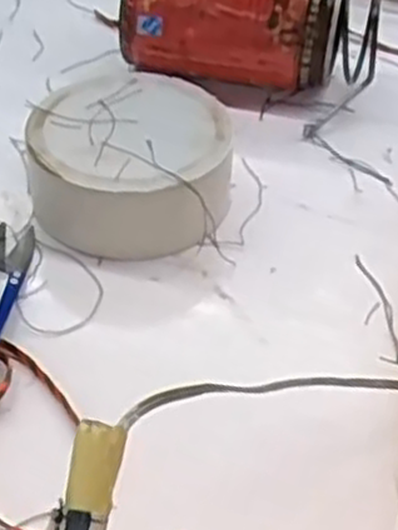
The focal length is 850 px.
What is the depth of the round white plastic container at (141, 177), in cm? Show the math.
Edge pixels: (25, 165), (232, 165)
True size ≈ 9.4 cm
Size in the image = 232 - 25 = 207 px
Distance from the camera = focal length × true size / size in the image = 850 × 9.4 / 207 = 38.6 cm
